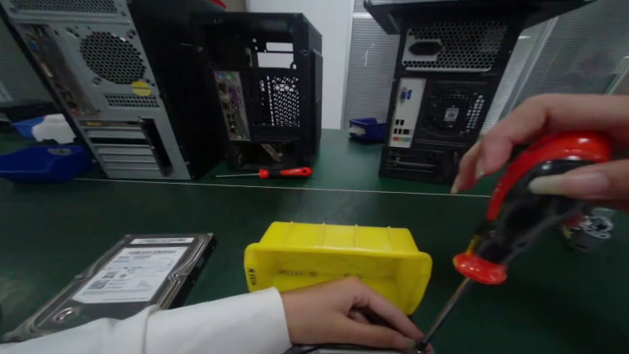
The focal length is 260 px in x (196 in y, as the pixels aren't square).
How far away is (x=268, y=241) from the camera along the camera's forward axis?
21.5 cm

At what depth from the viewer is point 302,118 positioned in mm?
515

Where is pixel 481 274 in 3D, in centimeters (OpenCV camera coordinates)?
(8.7, 6.7, 12.6)

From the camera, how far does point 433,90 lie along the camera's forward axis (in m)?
0.440

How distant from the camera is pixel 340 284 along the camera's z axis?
193 mm

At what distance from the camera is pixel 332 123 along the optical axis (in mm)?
3033

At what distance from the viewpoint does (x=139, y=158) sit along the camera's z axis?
52.4 centimetres

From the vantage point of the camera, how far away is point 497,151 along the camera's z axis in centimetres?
10.2

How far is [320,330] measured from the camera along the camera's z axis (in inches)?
6.51

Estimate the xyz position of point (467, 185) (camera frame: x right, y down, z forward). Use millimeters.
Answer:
(79, 6, 128)

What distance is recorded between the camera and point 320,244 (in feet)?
0.684

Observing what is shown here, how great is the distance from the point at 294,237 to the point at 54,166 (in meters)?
0.578

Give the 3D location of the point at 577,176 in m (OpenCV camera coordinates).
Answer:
(0.092, 0.000, 0.084)
